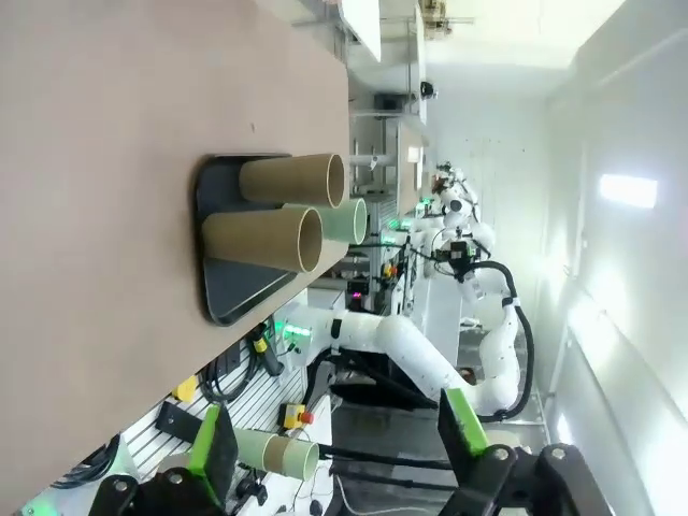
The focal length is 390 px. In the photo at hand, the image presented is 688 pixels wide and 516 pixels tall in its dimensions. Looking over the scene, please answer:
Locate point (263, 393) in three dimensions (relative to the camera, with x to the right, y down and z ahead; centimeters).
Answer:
(-22.0, 37.3, 104.5)

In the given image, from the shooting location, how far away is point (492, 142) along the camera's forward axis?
5.188m

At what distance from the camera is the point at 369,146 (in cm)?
497.6

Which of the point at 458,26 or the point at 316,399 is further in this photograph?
the point at 458,26

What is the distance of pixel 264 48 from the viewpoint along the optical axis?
635 millimetres

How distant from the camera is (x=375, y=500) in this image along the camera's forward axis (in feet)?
10.083

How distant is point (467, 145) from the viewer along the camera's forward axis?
17.437 feet

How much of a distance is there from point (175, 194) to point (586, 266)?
424.4 centimetres

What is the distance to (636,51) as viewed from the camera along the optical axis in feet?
7.159

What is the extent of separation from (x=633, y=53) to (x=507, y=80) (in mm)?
1836

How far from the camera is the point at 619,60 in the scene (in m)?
2.519

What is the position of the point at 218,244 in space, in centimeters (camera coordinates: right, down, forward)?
(-16.8, -2.4, 51.4)

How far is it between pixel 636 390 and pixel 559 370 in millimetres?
1847

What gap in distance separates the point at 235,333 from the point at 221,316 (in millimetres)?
63

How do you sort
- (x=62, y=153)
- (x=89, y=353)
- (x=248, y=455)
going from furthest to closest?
(x=248, y=455) → (x=89, y=353) → (x=62, y=153)

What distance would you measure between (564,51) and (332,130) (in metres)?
3.675

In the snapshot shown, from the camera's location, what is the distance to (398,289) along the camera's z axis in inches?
109.16

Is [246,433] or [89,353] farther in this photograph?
[246,433]

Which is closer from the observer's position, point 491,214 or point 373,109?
point 373,109

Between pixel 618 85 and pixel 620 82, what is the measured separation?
4.8cm

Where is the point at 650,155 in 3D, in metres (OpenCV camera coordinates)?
(2.388, -0.824, 2.250)

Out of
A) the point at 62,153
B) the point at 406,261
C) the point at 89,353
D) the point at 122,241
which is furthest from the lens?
the point at 406,261

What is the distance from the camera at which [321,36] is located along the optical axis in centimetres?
316.4
